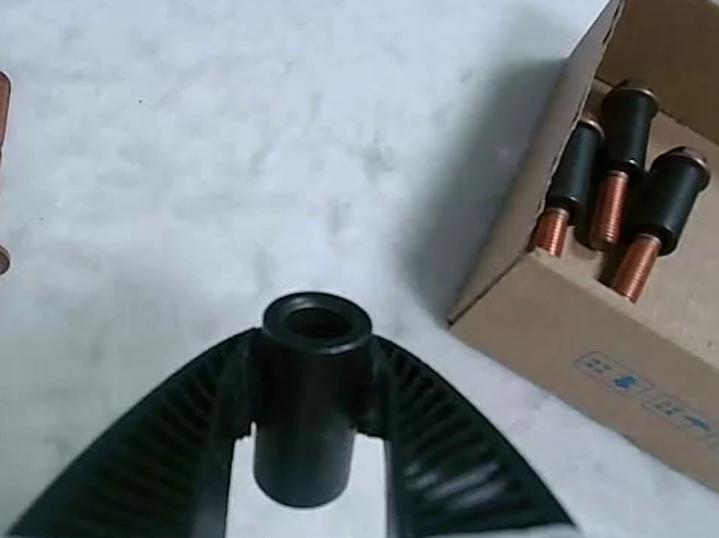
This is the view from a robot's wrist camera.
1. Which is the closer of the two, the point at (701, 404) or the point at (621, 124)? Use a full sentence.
When the point at (701, 404) and the point at (621, 124) are compared by distance to the camera, the closer is the point at (701, 404).
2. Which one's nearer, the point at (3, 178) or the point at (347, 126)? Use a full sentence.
In the depth comparison of the point at (3, 178) and the point at (347, 126), the closer one is the point at (3, 178).
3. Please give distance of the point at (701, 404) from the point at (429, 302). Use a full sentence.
The point at (701, 404) and the point at (429, 302) are 8.1 centimeters apart.
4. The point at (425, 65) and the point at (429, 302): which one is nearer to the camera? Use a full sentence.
Between the point at (425, 65) and the point at (429, 302), the one more in the foreground is the point at (429, 302).
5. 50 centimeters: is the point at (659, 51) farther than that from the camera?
Nope
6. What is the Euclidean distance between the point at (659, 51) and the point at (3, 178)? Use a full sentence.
The straight-line distance between the point at (659, 51) and the point at (3, 178) is 23.2 centimeters.
